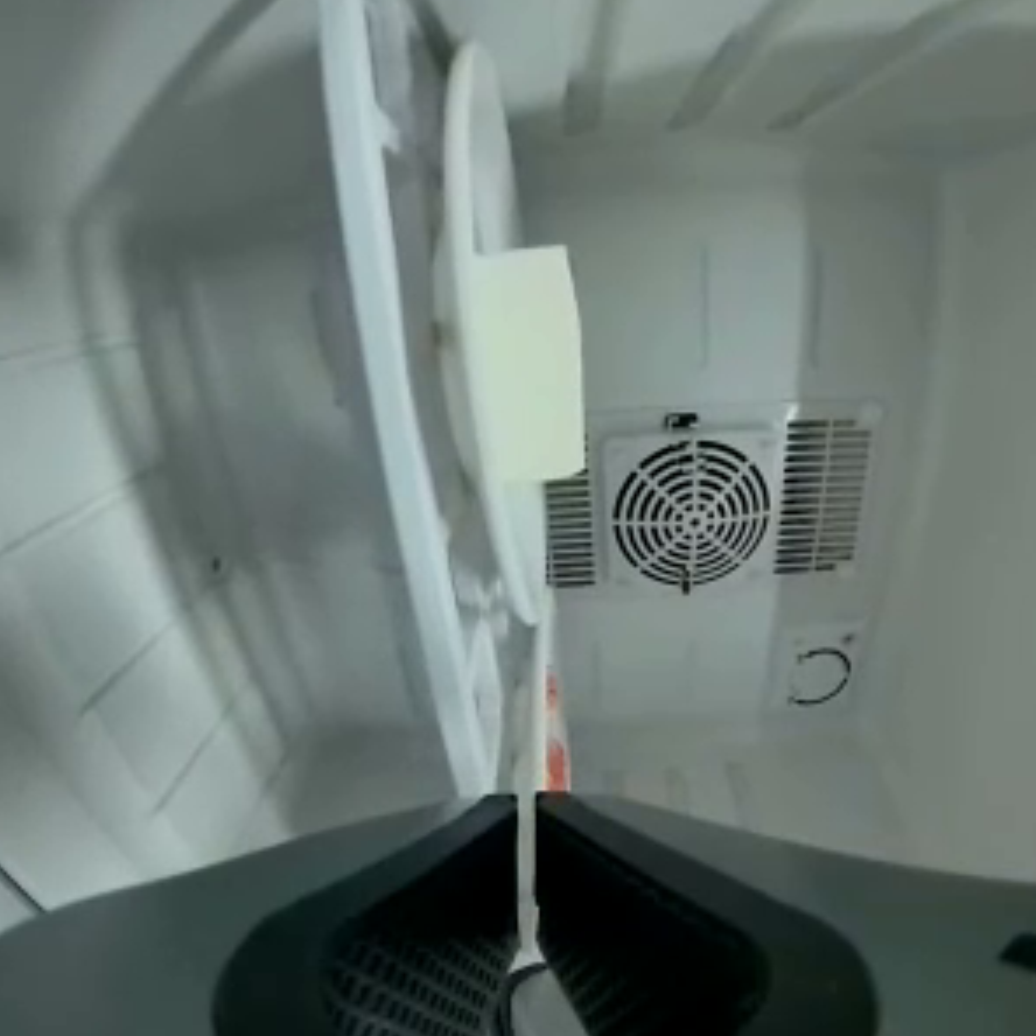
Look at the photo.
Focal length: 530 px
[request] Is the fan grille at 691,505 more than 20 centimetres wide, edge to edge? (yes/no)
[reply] no
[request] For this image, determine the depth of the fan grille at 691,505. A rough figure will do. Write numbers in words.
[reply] twenty-six centimetres
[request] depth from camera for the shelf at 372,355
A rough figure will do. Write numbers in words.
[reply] eight centimetres
